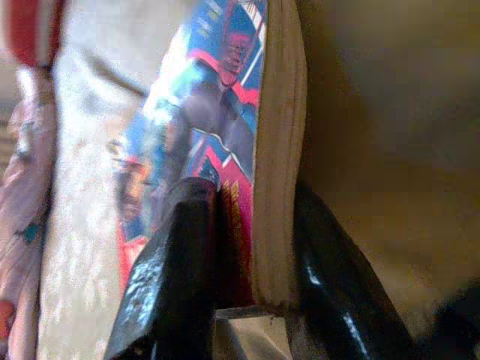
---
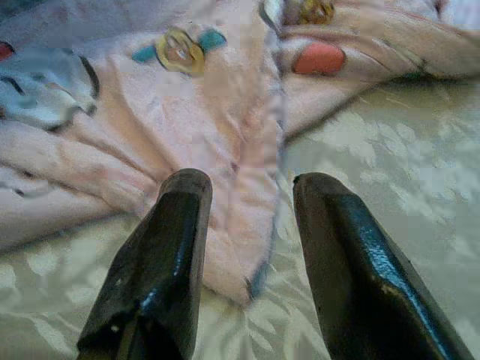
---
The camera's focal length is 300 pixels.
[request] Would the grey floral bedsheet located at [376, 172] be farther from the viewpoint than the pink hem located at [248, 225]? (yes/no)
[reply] yes
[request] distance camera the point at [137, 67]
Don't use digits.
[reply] thirty-six centimetres
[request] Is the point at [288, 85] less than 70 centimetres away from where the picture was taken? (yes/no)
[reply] yes
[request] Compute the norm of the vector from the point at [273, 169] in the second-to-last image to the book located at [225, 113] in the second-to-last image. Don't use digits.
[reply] five centimetres
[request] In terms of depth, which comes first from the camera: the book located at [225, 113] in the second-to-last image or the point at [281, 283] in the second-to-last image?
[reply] the point at [281, 283] in the second-to-last image
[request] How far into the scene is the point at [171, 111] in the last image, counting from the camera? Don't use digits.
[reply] thirty-four centimetres
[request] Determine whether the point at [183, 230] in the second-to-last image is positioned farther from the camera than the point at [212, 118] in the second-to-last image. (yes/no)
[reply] no
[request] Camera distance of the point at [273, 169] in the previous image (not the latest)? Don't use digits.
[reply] seven centimetres
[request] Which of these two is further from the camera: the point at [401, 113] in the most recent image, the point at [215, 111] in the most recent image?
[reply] the point at [401, 113] in the most recent image
